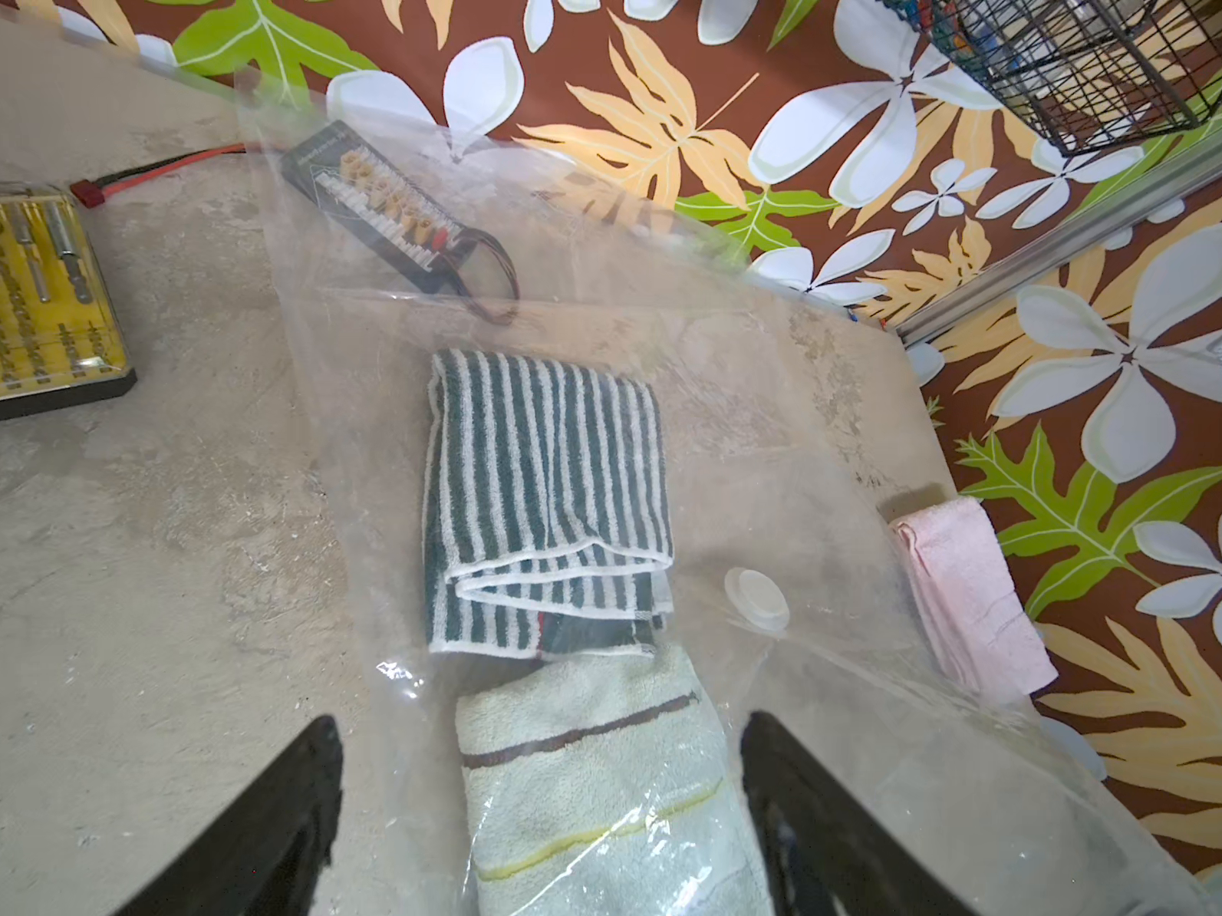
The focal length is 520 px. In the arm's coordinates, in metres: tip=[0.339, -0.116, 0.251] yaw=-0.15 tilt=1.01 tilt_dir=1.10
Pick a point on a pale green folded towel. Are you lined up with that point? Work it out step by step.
Pale green folded towel: at (584, 765)
Going straight down, the gripper lands at: (358, 734)
Offset right in the image ≈ 0.122 m
Offset up in the image ≈ -0.015 m
Image right, in the arm's axes = (cos(yaw), sin(yaw)) = (cos(-0.15), sin(-0.15)) = (0.989, -0.149)
Image up, in the arm's axes = (-sin(yaw), cos(yaw)) = (0.149, 0.989)
Move = offset right * image right + offset up * image up = 0.122 * (0.989, -0.149) + (-0.015) * (0.149, 0.989) = (0.118, -0.033) m
New position = tip + move = (0.339, -0.116) + (0.118, -0.033) = (0.457, -0.149) m
Length of the move = sqrt(0.118^2 + (-0.033)^2) = 0.123 m
Lined up (within 0.02 m)? 0.123 >= 0.02, so no
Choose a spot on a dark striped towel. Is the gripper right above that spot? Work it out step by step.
Dark striped towel: at (538, 477)
Going straight down, the gripper lands at: (358, 734)
Offset right in the image ≈ 0.087 m
Offset up in the image ≈ 0.145 m
Image right, in the arm's axes = (cos(yaw), sin(yaw)) = (cos(-0.15), sin(-0.15)) = (0.989, -0.149)
Image up, in the arm's axes = (-sin(yaw), cos(yaw)) = (0.149, 0.989)
Move = offset right * image right + offset up * image up = 0.087 * (0.989, -0.149) + 0.145 * (0.149, 0.989) = (0.108, 0.130) m
New position = tip + move = (0.339, -0.116) + (0.108, 0.130) = (0.447, 0.014) m
Length of the move = sqrt(0.108^2 + 0.130^2) = 0.169 m
Lined up (within 0.02 m)? 0.169 >= 0.02, so no
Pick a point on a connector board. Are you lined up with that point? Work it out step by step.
Connector board: at (384, 212)
Going straight down, the gripper lands at: (358, 734)
Offset right in the image ≈ -0.037 m, after correcting for the viewing angle (in raw pixels, the point is right of the landing spot)
Offset up in the image ≈ 0.340 m
Image right, in the arm's axes = (cos(yaw), sin(yaw)) = (cos(-0.15), sin(-0.15)) = (0.989, -0.149)
Image up, in the arm's axes = (-sin(yaw), cos(yaw)) = (0.149, 0.989)
Move = offset right * image right + offset up * image up = -0.037 * (0.989, -0.149) + 0.340 * (0.149, 0.989) = (0.014, 0.342) m
New position = tip + move = (0.339, -0.116) + (0.014, 0.342) = (0.353, 0.226) m
Length of the move = sqrt(0.014^2 + 0.342^2) = 0.342 m
Lined up (within 0.02 m)? 0.342 >= 0.02, so no
